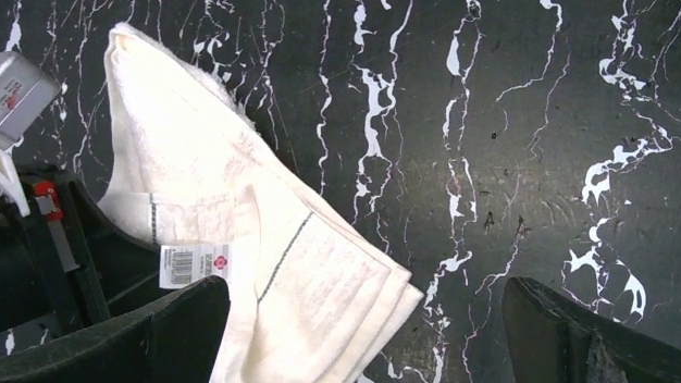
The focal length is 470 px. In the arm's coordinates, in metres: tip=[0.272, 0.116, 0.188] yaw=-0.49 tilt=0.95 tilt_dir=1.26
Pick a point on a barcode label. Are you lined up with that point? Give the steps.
Barcode label: pixel (195, 261)
Where the gripper would land if lowered straight down: (433, 270)
Gap right in the picture ≈ -0.146 m
Gap up in the picture ≈ 0.006 m
Picture right, in the arm's axes = (cos(yaw), sin(yaw)) = (cos(-0.49), sin(-0.49)) = (0.882, -0.471)
Picture up, in the arm's axes = (-sin(yaw), cos(yaw)) = (0.471, 0.882)
Move = gap right × picture right + gap up × picture up = -0.146 × (0.882, -0.471) + 0.006 × (0.471, 0.882) = (-0.126, 0.074) m
New position = tip + move = (0.272, 0.116) + (-0.126, 0.074) = (0.146, 0.190) m
Length of the move = √((-0.126)² + 0.074²) = 0.146 m
Lined up (within 0.02 m)? 0.146 ≥ 0.02, so no
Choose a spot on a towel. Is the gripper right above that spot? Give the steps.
Towel: pixel (201, 187)
Where the gripper would land if lowered straight down: (433, 270)
Gap right in the picture ≈ -0.145 m
Gap up in the picture ≈ 0.054 m
Picture right, in the arm's axes = (cos(yaw), sin(yaw)) = (cos(-0.49), sin(-0.49)) = (0.882, -0.471)
Picture up, in the arm's axes = (-sin(yaw), cos(yaw)) = (0.471, 0.882)
Move = gap right × picture right + gap up × picture up = -0.145 × (0.882, -0.471) + 0.054 × (0.471, 0.882) = (-0.102, 0.116) m
New position = tip + move = (0.272, 0.116) + (-0.102, 0.116) = (0.170, 0.232) m
Length of the move = √((-0.102)² + 0.116²) = 0.154 m
Lined up (within 0.02 m)? 0.154 ≥ 0.02, so no
